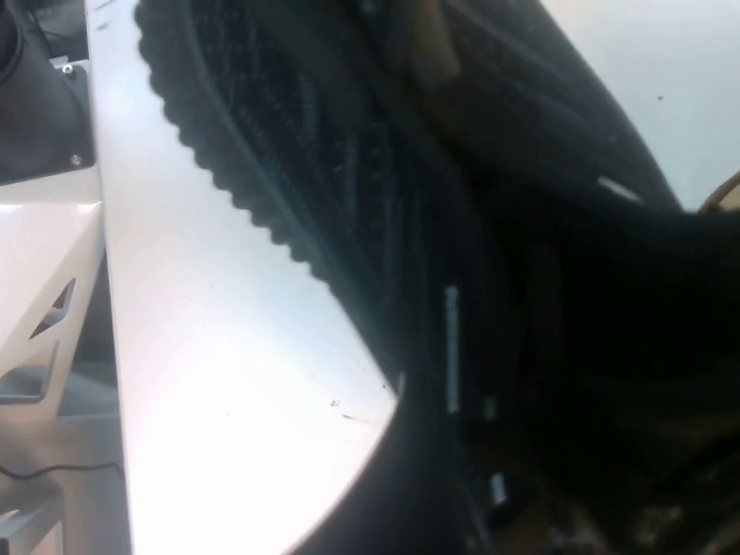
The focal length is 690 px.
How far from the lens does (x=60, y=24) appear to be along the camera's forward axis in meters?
0.423

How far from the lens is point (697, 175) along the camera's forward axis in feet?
1.505

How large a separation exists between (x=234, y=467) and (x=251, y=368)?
60 millimetres

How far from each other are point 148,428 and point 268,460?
7.8 centimetres

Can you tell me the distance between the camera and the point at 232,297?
451 mm

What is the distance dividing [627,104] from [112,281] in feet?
1.198

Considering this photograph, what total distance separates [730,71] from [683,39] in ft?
0.125

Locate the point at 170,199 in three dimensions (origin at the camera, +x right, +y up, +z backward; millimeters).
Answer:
(-128, 58, -473)

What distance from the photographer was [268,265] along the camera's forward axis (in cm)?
45.6

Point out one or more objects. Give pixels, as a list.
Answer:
- ridged sole [267, 197]

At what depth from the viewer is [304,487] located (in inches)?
16.25

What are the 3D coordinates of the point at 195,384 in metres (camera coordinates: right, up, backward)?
(-0.102, -0.062, -0.436)

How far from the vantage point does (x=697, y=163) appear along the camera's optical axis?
46.1 cm

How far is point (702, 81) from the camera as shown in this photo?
479mm

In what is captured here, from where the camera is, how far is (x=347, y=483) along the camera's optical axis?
41.2cm
